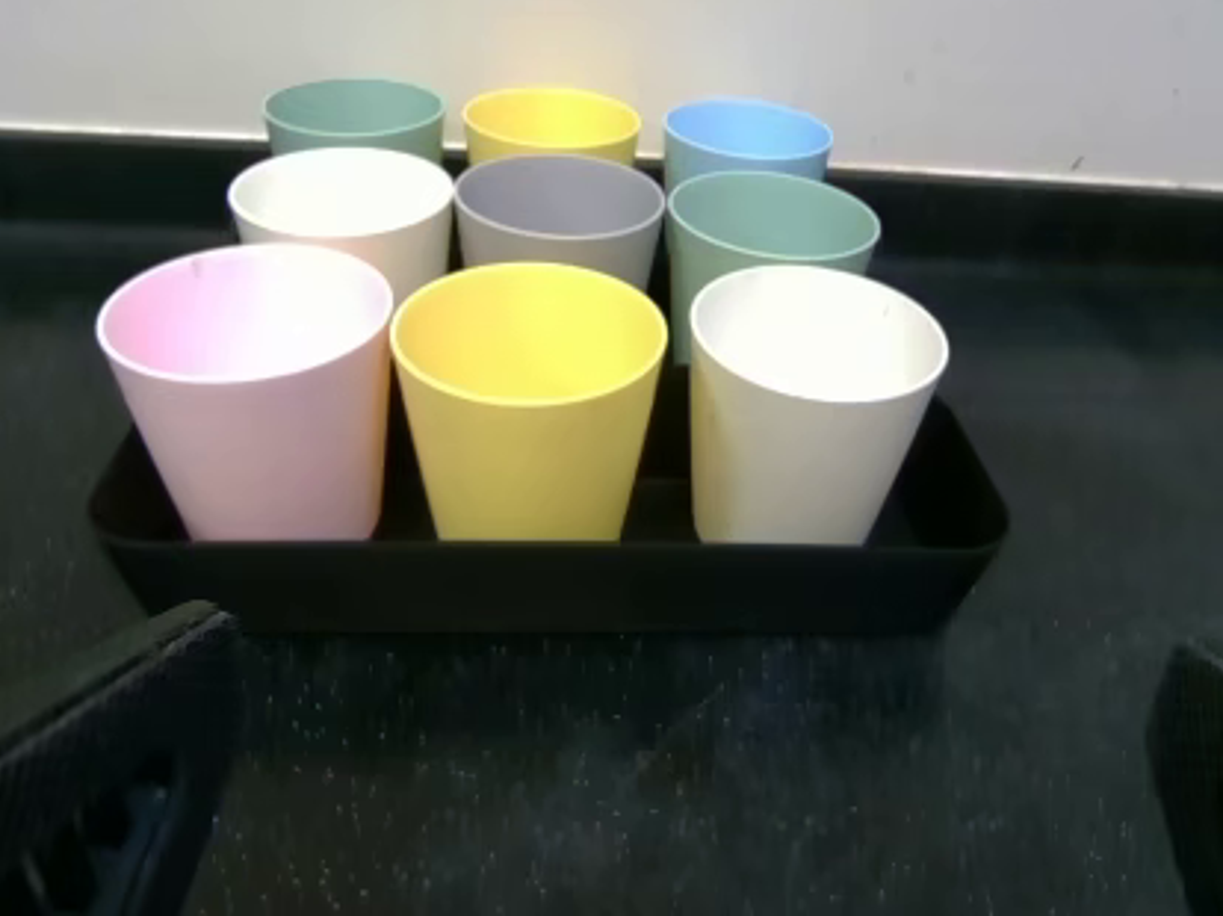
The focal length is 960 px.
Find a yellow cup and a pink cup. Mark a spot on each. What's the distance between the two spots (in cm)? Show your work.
Yellow cup: at (527, 338), depth ~ 29.6 cm
Pink cup: at (237, 329), depth ~ 28.6 cm
Difference in the image plane ~ 8.5 cm
Depth difference = 29.6 - 28.6 = 1.0 cm
Distance = sqrt(difference in the image plane**2 + depth difference**2) = sqrt(8.5**2 + 1.0**2) = 8.6 cm
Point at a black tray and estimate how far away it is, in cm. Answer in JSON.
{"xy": [403, 580], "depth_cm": 26.3}
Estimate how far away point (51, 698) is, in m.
0.077
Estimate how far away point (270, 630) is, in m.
0.271
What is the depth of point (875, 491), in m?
0.275
